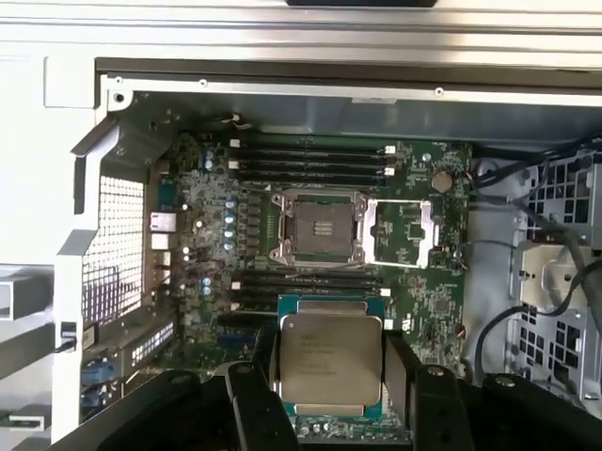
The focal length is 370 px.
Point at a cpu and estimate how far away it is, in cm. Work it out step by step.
Position in the image: (331, 363)
Opposite edges: (325, 415), (330, 297)
Apparent size = √((330 − 325)² + (415 − 297)²) = 118 px
Actual size ≈ 5.0 cm
Depth = focal length × actual size / apparent size = 370 × 5.0 / 118 = 15.7 cm
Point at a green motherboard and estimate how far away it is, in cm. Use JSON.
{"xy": [422, 264], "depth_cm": 33.7}
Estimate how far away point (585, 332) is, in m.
0.29
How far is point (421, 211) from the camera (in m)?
0.34
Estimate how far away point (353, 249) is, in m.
0.37
